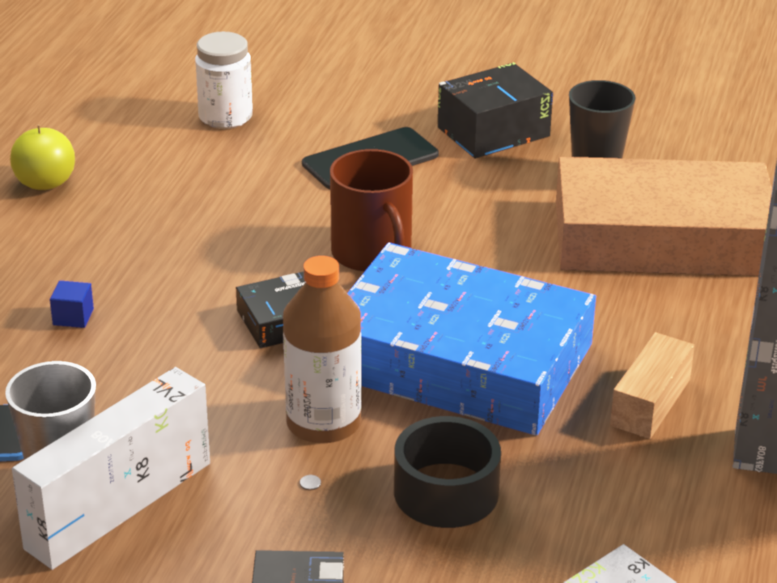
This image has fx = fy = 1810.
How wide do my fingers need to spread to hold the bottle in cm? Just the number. 7
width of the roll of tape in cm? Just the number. 9
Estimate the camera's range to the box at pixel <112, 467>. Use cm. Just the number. 150
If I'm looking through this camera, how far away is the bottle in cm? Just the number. 157
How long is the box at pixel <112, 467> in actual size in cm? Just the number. 19
